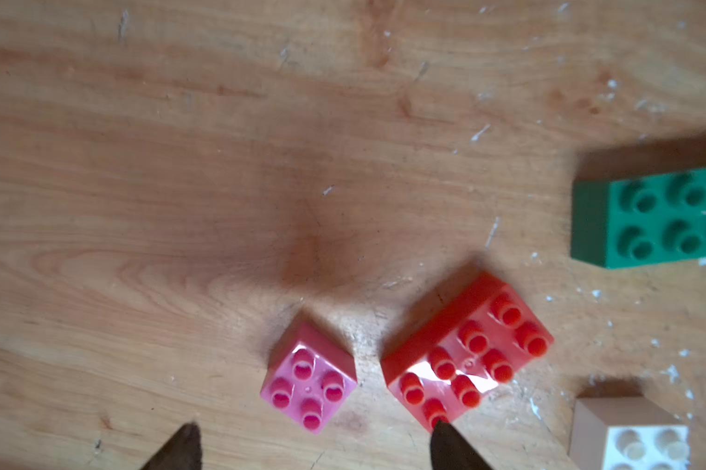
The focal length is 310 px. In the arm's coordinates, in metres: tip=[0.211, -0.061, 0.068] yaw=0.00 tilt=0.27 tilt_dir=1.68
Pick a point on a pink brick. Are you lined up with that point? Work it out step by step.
Pink brick: pixel (309, 377)
Where the gripper would land: (313, 371)
Gap right in the picture ≈ -0.002 m
Gap up in the picture ≈ -0.002 m
Picture right, in the arm's axes = (cos(yaw), sin(yaw)) = (cos(0.00), sin(0.00)) = (1.000, 0.000)
Picture up, in the arm's axes = (-sin(yaw), cos(yaw)) = (0.000, 1.000)
Move = gap right · picture right + gap up · picture up = -0.002 · (1.000, 0.000) + (-0.002) · (0.000, 1.000) = (-0.002, -0.002) m
Goal = tip + move = (0.211, -0.061) + (-0.002, -0.002) = (0.209, -0.063) m
Distance to move = √((-0.002)² + (-0.002)²) = 0.003 m
Lined up (within 0.02 m)? 0.003 < 0.02, so yes
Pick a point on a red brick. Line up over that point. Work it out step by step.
Red brick: pixel (467, 348)
Where the gripper would land: (313, 371)
Gap right in the picture ≈ 0.062 m
Gap up in the picture ≈ 0.011 m
Picture right, in the arm's axes = (cos(yaw), sin(yaw)) = (cos(0.00), sin(0.00)) = (1.000, 0.000)
Picture up, in the arm's axes = (-sin(yaw), cos(yaw)) = (0.000, 1.000)
Move = gap right · picture right + gap up · picture up = 0.062 · (1.000, 0.000) + 0.011 · (0.000, 1.000) = (0.062, 0.011) m
Goal = tip + move = (0.211, -0.061) + (0.062, 0.011) = (0.273, -0.050) m
Distance to move = √(0.062² + 0.011²) = 0.063 m
Lined up before moving (within 0.02 m)? 0.063 ≥ 0.02, so no
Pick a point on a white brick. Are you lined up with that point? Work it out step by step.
White brick: pixel (631, 454)
Where the gripper would land: (313, 371)
Gap right in the picture ≈ 0.134 m
Gap up in the picture ≈ -0.032 m
Picture right, in the arm's axes = (cos(yaw), sin(yaw)) = (cos(0.00), sin(0.00)) = (1.000, 0.000)
Picture up, in the arm's axes = (-sin(yaw), cos(yaw)) = (0.000, 1.000)
Move = gap right · picture right + gap up · picture up = 0.134 · (1.000, 0.000) + (-0.032) · (0.000, 1.000) = (0.134, -0.032) m
Goal = tip + move = (0.211, -0.061) + (0.134, -0.032) = (0.345, -0.093) m
Distance to move = √(0.134² + (-0.032)²) = 0.138 m
Lined up (within 0.02 m)? 0.138 ≥ 0.02, so no
